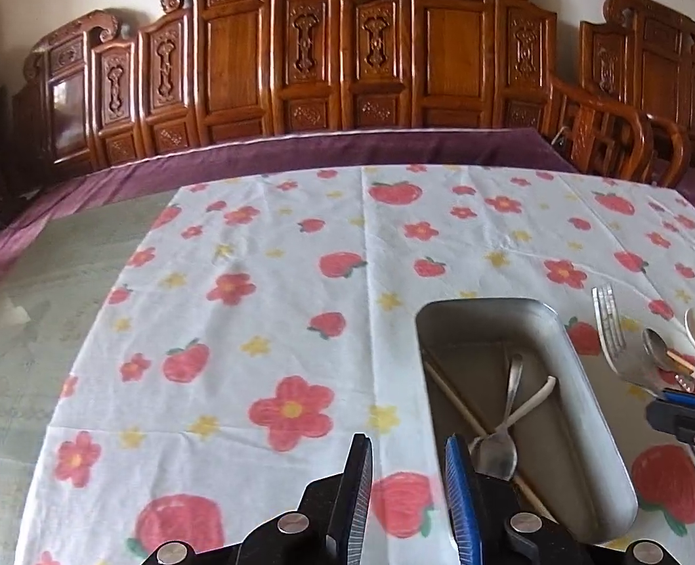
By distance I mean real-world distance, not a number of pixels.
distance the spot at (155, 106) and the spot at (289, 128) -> 19.8 inches
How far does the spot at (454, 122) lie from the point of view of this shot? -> 48.0 inches
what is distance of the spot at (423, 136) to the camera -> 44.7 inches
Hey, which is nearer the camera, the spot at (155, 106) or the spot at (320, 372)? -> The spot at (320, 372)
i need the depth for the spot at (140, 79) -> 46.2 inches
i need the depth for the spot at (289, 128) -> 49.5 inches
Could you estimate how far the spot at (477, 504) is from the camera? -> 3.1 inches
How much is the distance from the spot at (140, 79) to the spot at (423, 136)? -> 39.9 inches
